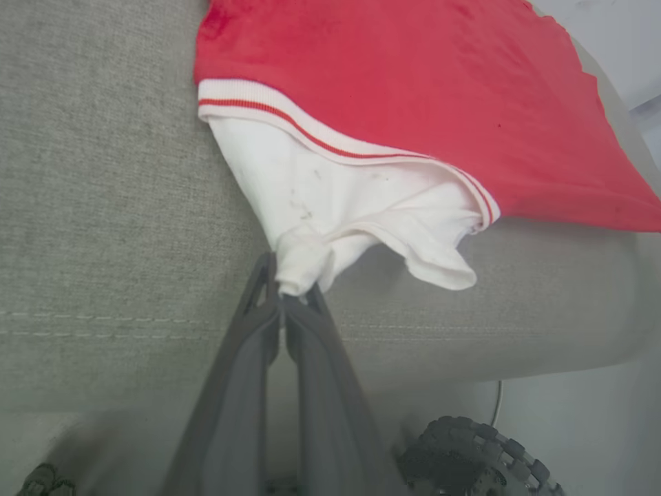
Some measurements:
Q1. please estimate depth for point [180, 151]
A1. about 13.4 cm

Q2. What depth does the camera see point [5, 244] at?
A2. about 9.8 cm

Q3. what is the distance from camera to point [556, 215] minus the distance to point [218, 288]
A3. about 13.0 cm

